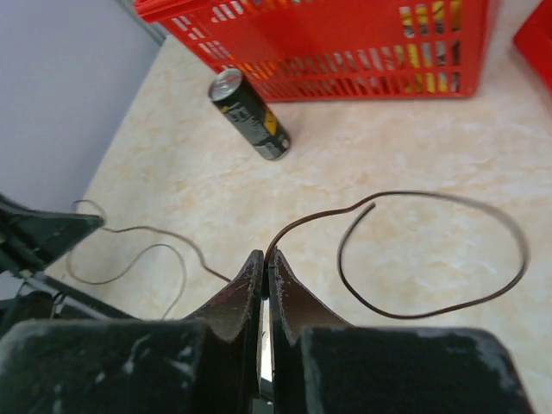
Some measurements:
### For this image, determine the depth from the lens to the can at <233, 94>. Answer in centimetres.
42.8 cm

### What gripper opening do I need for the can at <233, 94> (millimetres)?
52 mm

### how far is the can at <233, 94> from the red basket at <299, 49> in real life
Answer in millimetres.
105 mm

